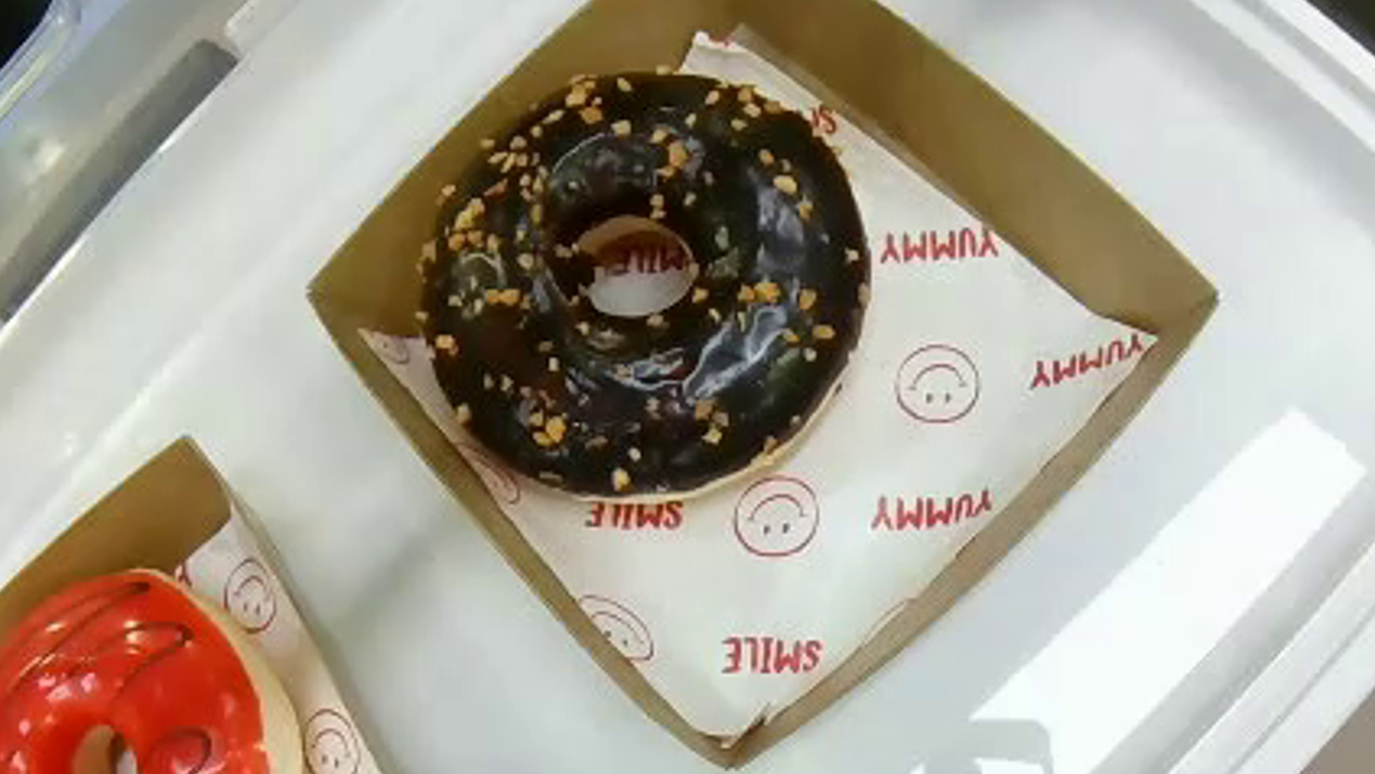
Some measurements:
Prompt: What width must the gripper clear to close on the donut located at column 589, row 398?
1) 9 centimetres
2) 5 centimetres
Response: 1) 9 centimetres

